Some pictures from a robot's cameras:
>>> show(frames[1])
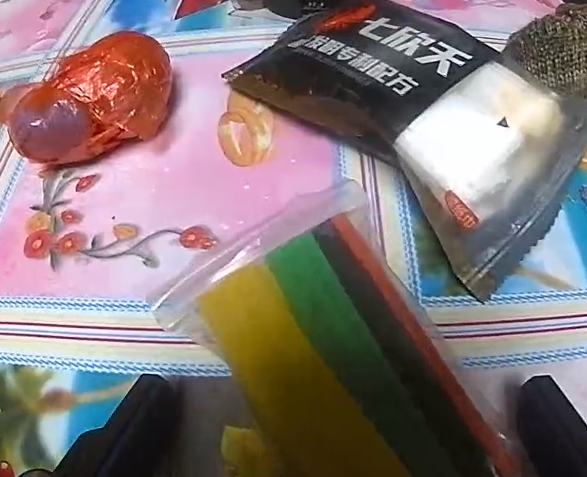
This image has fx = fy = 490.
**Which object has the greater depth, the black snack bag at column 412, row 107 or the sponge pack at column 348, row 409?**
the black snack bag

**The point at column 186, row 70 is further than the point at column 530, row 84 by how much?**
7.4 cm

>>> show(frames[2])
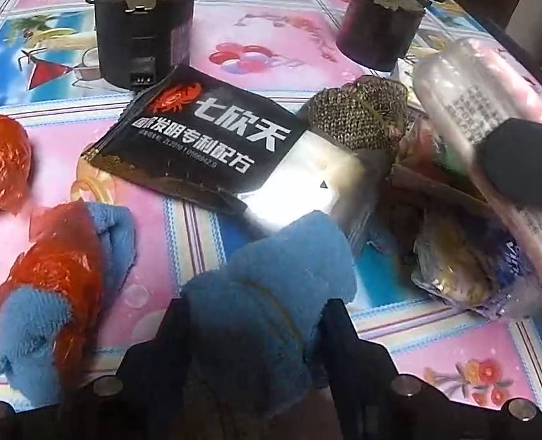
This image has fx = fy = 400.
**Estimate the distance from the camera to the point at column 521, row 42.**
133.7 cm

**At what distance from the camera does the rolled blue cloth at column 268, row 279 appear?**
11.5 cm

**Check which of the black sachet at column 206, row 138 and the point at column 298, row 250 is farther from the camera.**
the black sachet at column 206, row 138

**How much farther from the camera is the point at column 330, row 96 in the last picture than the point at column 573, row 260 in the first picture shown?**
3.9 cm

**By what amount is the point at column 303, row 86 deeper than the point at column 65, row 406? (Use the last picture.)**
18.2 cm

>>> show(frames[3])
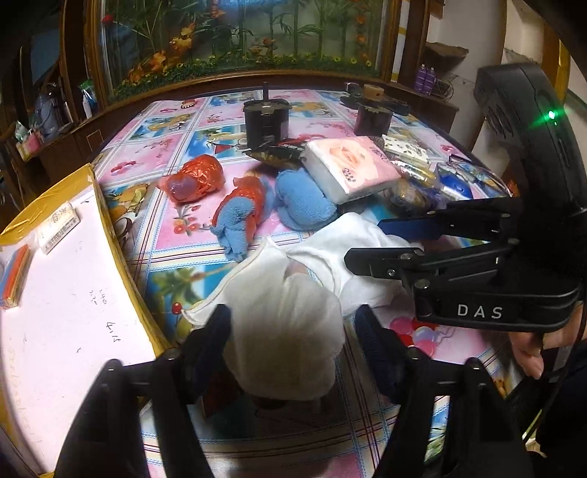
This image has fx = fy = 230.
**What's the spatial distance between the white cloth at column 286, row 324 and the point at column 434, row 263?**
7.9 cm

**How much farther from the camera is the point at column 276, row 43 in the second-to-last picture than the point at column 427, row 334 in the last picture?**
14.5 cm

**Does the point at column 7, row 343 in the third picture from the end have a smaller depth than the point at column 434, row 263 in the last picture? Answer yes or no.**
no

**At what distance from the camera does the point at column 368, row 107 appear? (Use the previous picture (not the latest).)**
18.2 cm

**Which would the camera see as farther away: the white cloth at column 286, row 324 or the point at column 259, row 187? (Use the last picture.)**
the point at column 259, row 187

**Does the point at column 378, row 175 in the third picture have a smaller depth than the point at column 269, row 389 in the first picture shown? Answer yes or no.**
no

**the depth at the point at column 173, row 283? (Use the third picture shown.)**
15.2 cm

